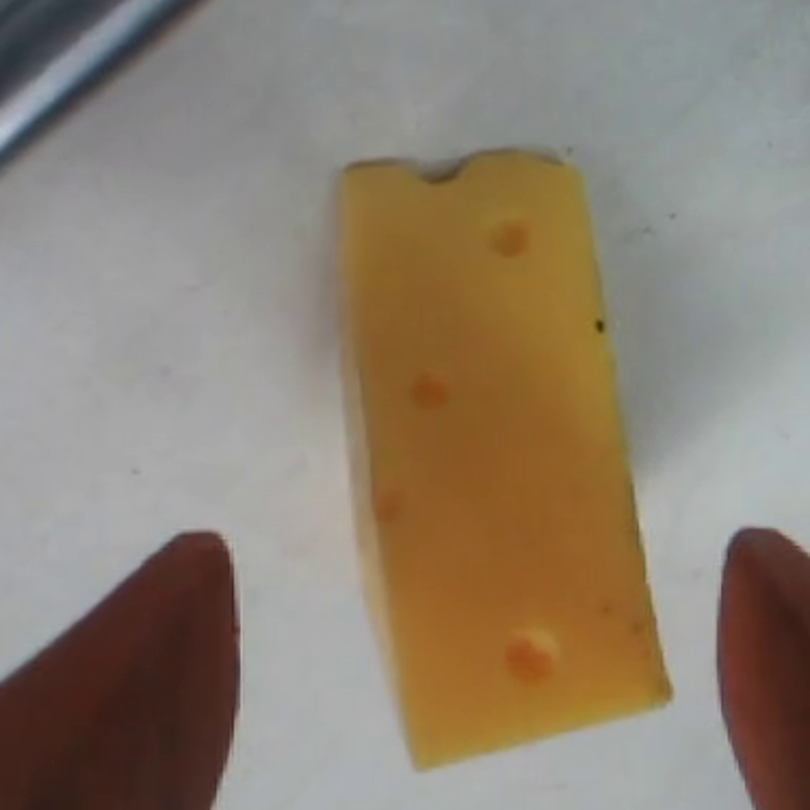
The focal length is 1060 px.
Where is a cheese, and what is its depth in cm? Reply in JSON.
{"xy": [505, 579], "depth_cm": 12.2}
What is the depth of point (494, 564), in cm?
12.2
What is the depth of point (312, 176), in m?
0.135
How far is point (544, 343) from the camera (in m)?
0.129
